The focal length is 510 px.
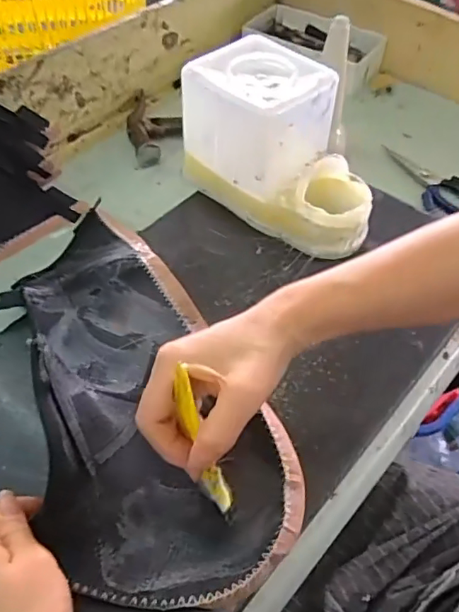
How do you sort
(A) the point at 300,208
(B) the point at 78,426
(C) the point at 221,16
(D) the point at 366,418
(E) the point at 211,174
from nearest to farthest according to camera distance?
(B) the point at 78,426 → (D) the point at 366,418 → (A) the point at 300,208 → (E) the point at 211,174 → (C) the point at 221,16

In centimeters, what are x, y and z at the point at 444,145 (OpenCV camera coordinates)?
(27.3, -20.0, 70.7)

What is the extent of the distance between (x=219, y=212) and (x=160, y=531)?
340 mm

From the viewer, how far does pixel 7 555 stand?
0.259 m

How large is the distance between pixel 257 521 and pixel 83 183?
0.449 meters

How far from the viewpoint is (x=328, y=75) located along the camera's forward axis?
1.620 feet

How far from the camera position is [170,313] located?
0.445 m

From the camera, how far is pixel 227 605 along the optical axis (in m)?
0.300

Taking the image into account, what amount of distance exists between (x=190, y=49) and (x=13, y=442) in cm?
61.4

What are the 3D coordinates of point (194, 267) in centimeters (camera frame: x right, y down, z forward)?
(-3.5, -3.4, 50.1)

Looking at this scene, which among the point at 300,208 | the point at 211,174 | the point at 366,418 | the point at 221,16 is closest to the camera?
the point at 366,418

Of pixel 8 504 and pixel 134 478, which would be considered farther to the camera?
pixel 134 478

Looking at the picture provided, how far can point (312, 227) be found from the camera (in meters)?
0.498

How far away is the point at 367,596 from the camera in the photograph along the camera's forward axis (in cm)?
40.8

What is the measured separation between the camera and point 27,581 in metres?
0.249

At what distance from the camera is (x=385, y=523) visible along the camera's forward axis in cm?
45.5

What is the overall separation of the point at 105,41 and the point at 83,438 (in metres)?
0.510

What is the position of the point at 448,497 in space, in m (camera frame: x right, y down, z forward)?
(0.200, 0.179, 0.467)

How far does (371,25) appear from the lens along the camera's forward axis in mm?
812

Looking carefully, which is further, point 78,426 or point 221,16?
point 221,16

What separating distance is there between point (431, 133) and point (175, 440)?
598mm

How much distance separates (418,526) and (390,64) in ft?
2.134

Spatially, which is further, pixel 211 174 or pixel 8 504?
pixel 211 174
